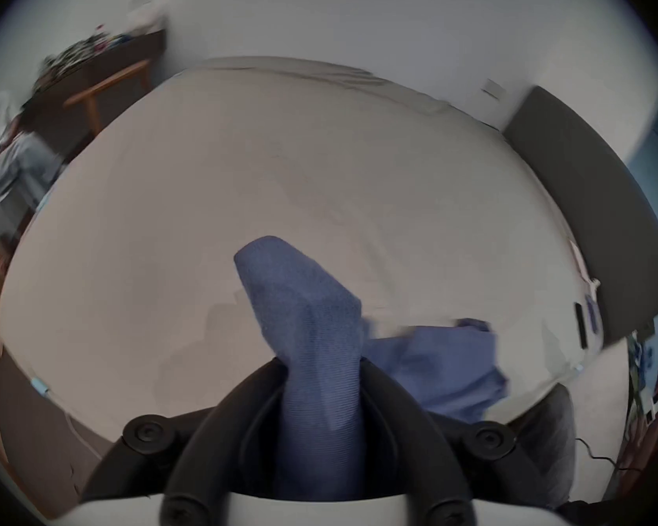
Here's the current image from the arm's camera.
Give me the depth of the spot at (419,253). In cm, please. 34.3 cm
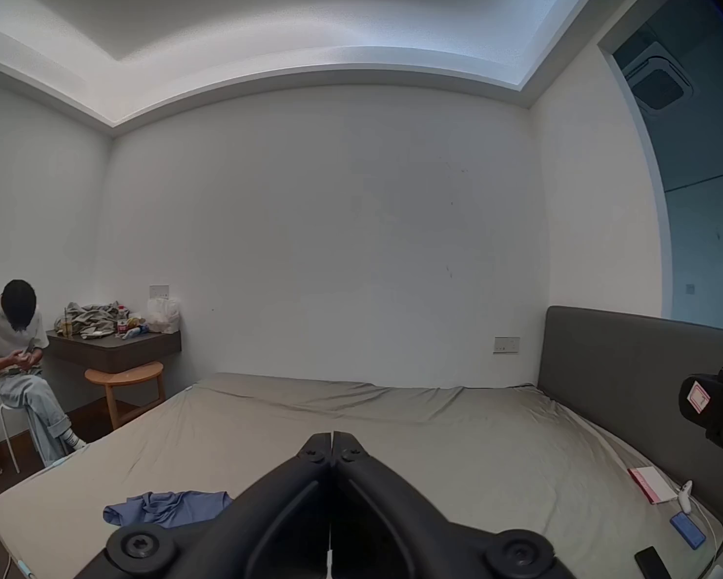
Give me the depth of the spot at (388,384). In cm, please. 148.4 cm
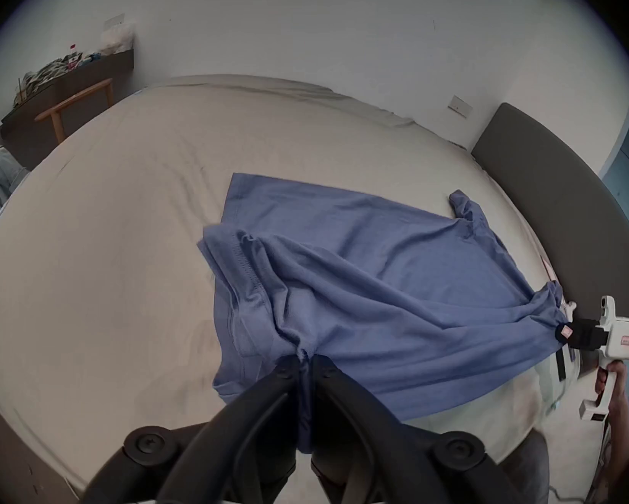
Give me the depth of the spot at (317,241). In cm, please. 25.4 cm
